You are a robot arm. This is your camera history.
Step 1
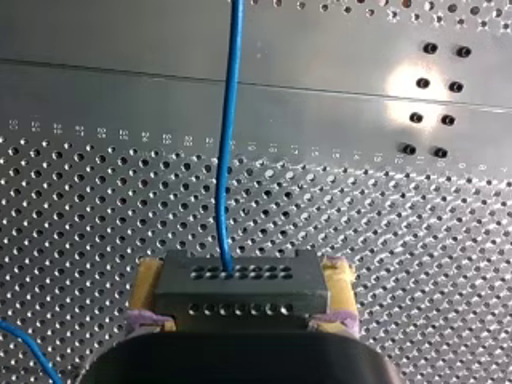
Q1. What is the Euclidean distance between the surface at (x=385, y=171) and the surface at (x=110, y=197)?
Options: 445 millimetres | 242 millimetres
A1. 242 millimetres

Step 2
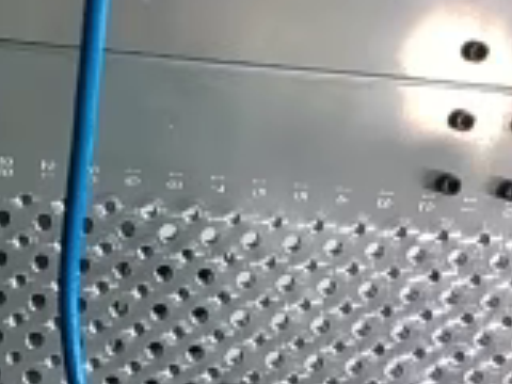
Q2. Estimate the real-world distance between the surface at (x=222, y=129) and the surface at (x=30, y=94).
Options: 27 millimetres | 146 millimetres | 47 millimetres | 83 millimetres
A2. 83 millimetres

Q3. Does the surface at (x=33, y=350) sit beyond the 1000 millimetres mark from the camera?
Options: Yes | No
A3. No

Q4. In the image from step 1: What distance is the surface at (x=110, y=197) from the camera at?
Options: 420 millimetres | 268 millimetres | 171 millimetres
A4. 420 millimetres

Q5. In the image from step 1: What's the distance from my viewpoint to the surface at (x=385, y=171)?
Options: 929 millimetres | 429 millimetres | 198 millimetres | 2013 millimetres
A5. 429 millimetres

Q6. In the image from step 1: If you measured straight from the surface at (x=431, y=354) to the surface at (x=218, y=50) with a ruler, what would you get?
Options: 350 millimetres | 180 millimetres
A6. 350 millimetres

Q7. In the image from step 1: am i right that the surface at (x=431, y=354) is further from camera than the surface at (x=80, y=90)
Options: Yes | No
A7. Yes

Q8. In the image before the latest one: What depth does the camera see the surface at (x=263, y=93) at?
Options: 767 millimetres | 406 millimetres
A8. 406 millimetres

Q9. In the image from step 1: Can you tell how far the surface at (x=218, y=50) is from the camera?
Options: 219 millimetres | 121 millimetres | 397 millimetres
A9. 397 millimetres

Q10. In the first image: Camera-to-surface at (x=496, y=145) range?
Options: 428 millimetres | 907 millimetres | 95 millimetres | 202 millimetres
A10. 428 millimetres

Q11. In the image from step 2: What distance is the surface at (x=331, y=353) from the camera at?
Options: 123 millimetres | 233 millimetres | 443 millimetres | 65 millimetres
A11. 443 millimetres

